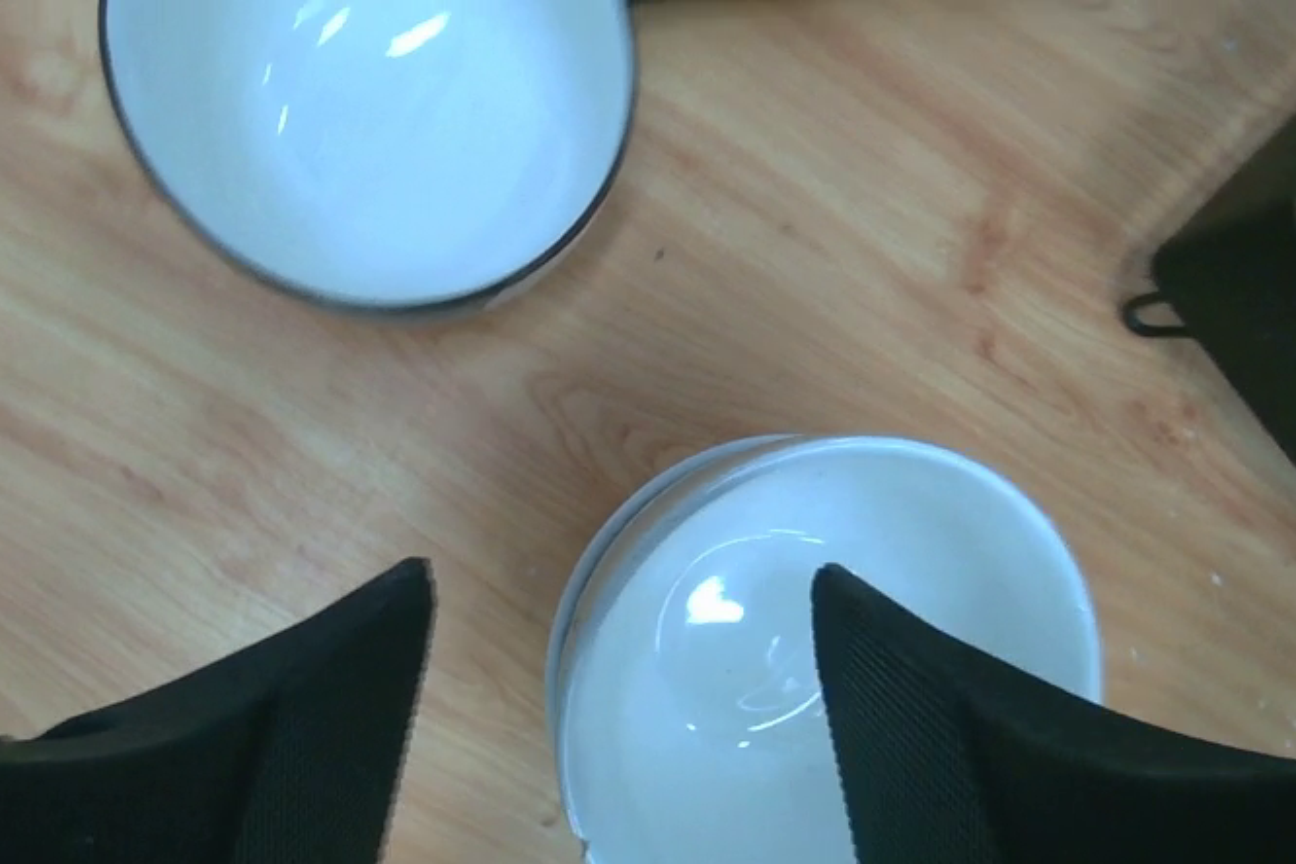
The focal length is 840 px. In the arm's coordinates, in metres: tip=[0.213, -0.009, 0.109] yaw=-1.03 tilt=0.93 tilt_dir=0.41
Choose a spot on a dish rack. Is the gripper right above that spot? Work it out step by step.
Dish rack: at (1291, 273)
Going straight down, the gripper lands at: (610, 576)
Offset right in the picture ≈ 0.185 m
Offset up in the picture ≈ 0.079 m
Picture right, in the arm's axes = (cos(yaw), sin(yaw)) = (cos(-1.03), sin(-1.03)) = (0.515, -0.857)
Picture up, in the arm's axes = (-sin(yaw), cos(yaw)) = (0.857, 0.515)
Move = offset right · picture right + offset up · picture up = 0.185 · (0.515, -0.857) + 0.079 · (0.857, 0.515) = (0.163, -0.118) m
Target = tip + move = (0.213, -0.009) + (0.163, -0.118) = (0.376, -0.127) m
Length of the move = √(0.163² + (-0.118)²) = 0.201 m
Lined up (within 0.02 m)? 0.201 ≥ 0.02, so no
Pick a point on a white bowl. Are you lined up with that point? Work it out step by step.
White bowl: at (374, 137)
Going straight down, the gripper lands at: (610, 576)
Offset right in the picture ≈ -0.056 m
Offset up in the picture ≈ 0.114 m
Picture right, in the arm's axes = (cos(yaw), sin(yaw)) = (cos(-1.03), sin(-1.03)) = (0.515, -0.857)
Picture up, in the arm's axes = (-sin(yaw), cos(yaw)) = (0.857, 0.515)
Move = offset right · picture right + offset up · picture up = -0.056 · (0.515, -0.857) + 0.114 · (0.857, 0.515) = (0.069, 0.107) m
Target = tip + move = (0.213, -0.009) + (0.069, 0.107) = (0.282, 0.098) m
Length of the move = √(0.069² + 0.107²) = 0.127 m
Lined up (within 0.02 m)? 0.127 ≥ 0.02, so no
